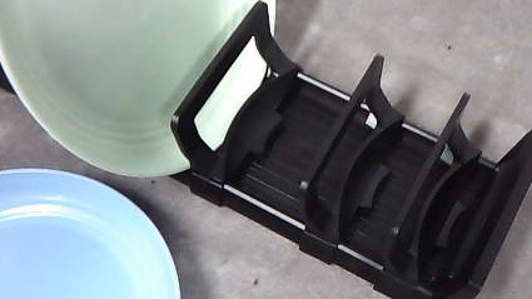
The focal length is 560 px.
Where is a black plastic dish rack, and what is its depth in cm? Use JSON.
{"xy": [389, 184], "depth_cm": 35.7}
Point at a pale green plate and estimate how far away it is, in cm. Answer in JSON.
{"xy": [110, 11], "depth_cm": 32.3}
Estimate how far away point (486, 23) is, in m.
0.450
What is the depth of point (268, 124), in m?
0.353
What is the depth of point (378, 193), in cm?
35.0
